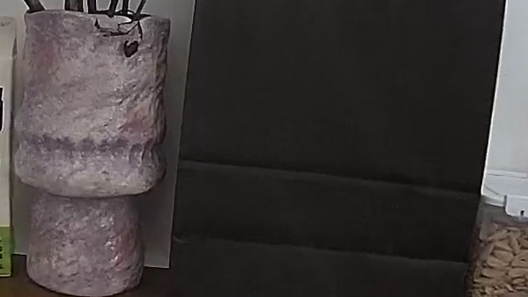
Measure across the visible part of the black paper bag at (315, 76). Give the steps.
True size ≈ 24.9 cm
Edges: (188, 63), (493, 96)
Size in pixels = √((493 - 188)² + (96 - 63)²) = 307 px
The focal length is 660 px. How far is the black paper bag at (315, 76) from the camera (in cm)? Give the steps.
Depth = focal length · true size / size in pixels = 660 · 24.9 / 307 = 53.5 cm
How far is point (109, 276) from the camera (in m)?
0.563
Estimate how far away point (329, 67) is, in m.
0.521
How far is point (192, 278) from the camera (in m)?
0.546
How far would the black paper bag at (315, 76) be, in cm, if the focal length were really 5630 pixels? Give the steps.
Depth = focal length · true size / size in pixels = 5630 · 24.9 / 307 = 456.6 cm
